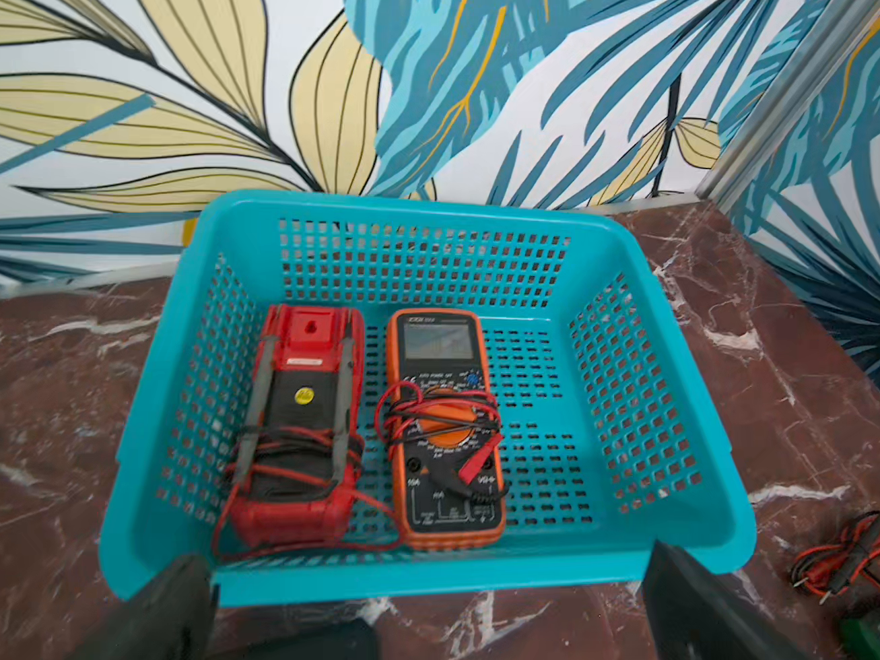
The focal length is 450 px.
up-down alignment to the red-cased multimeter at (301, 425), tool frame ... down: 0.114 m
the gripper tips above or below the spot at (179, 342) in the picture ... below
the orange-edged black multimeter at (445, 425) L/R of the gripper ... right
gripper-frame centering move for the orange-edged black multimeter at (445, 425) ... right: 0.011 m / down: 0.130 m
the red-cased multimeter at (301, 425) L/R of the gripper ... left
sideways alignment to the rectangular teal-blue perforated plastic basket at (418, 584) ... left: 0.006 m
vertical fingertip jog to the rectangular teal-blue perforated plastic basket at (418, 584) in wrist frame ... down: 0.123 m
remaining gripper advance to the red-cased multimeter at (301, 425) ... 0.176 m
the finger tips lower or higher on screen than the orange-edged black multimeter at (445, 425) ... lower
